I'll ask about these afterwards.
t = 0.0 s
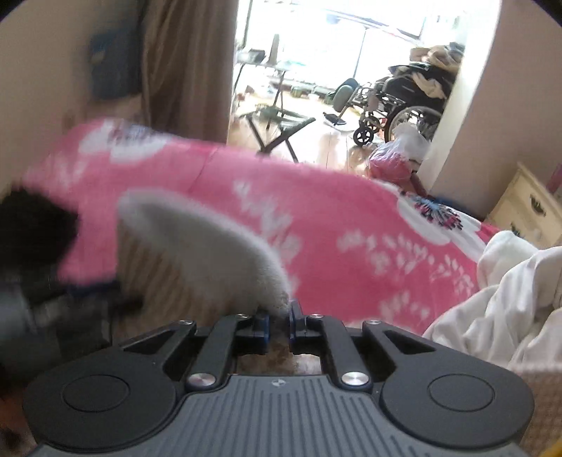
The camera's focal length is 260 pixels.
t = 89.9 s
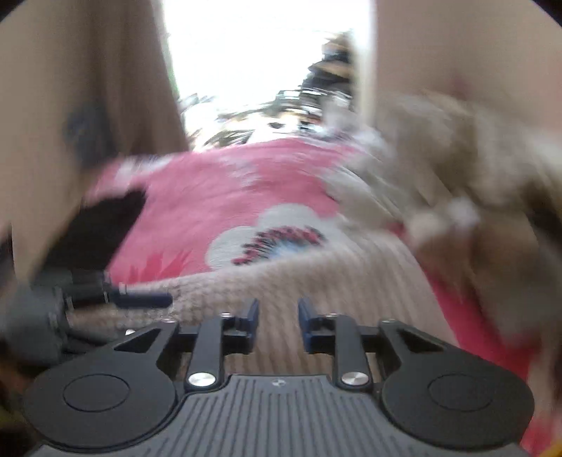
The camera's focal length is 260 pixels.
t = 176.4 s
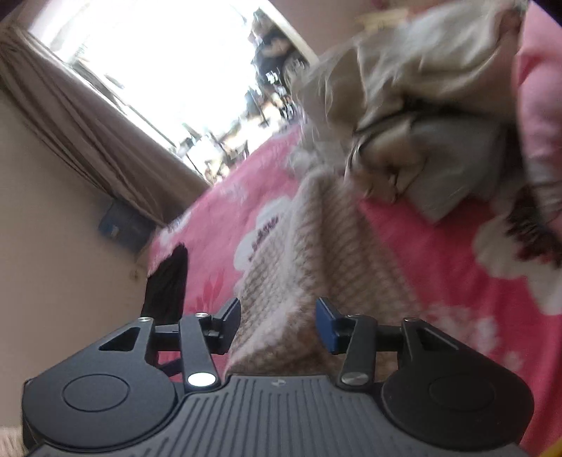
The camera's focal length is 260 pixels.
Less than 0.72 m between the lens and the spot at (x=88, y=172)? no
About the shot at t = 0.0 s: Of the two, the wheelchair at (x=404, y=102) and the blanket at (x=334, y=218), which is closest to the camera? the blanket
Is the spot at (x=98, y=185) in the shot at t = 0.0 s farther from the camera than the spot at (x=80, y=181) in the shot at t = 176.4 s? no
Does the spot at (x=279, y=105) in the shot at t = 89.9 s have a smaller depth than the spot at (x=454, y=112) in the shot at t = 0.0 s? no
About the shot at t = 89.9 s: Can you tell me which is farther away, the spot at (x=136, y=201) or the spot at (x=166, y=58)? the spot at (x=166, y=58)
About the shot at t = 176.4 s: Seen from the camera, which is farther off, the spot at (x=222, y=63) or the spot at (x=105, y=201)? the spot at (x=222, y=63)
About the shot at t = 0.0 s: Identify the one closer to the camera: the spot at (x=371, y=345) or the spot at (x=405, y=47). the spot at (x=371, y=345)
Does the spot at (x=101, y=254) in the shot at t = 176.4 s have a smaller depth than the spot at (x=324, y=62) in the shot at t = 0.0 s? yes
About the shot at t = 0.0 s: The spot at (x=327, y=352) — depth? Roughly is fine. 0.07 m
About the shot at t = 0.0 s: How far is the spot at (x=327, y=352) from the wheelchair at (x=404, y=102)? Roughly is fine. 1.71 m
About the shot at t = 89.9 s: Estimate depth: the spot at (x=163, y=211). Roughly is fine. 0.49 m
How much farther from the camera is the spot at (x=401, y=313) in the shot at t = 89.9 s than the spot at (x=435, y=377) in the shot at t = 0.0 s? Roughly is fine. 0.15 m
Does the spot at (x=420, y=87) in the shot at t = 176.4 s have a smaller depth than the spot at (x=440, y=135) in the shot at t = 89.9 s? yes
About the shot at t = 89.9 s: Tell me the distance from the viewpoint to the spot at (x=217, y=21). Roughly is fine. 2.02 m
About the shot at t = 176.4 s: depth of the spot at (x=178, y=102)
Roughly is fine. 2.56 m
